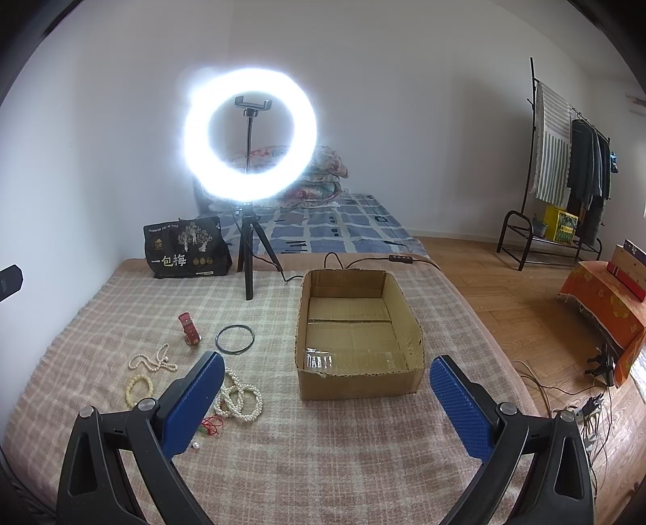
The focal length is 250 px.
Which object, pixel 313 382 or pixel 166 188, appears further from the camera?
pixel 166 188

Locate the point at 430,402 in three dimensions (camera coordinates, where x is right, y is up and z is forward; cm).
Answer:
(14.7, -17.0, 29.7)

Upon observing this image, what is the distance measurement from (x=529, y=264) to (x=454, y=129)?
120.6 cm

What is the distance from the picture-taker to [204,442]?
235mm

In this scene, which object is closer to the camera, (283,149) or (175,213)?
(175,213)

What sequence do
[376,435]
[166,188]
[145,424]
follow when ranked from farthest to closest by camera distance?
1. [166,188]
2. [376,435]
3. [145,424]

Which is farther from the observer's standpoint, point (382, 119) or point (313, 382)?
point (382, 119)

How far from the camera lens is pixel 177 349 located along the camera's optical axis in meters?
0.370

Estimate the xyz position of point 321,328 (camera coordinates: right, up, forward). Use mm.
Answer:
(-7, -84, 429)

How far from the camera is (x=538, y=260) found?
156.4 centimetres

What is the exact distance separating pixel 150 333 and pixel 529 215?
8.134 ft

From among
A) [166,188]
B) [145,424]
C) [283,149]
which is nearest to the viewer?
[145,424]

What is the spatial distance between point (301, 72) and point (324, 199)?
0.967 m

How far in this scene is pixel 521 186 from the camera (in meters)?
1.589

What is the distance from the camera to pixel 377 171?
1.594m

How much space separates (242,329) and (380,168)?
154.4 centimetres

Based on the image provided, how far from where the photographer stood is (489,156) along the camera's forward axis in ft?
4.892

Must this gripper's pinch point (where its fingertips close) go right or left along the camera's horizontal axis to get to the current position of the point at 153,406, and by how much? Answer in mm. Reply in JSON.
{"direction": "left", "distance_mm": 58}

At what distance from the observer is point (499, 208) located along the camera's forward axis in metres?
1.708

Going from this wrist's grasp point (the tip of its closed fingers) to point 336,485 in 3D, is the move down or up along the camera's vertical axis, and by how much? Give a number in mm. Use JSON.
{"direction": "down", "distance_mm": 187}

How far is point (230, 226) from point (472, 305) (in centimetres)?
116.8

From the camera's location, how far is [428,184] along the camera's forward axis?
1639mm

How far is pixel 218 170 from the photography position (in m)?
0.433

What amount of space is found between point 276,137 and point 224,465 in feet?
5.507

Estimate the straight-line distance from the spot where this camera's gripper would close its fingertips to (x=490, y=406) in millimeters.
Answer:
87

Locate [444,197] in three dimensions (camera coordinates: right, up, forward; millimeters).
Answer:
(919, 641, 1686)

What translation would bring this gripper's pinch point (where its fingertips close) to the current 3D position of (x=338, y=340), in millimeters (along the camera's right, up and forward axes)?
(21, -62, 275)
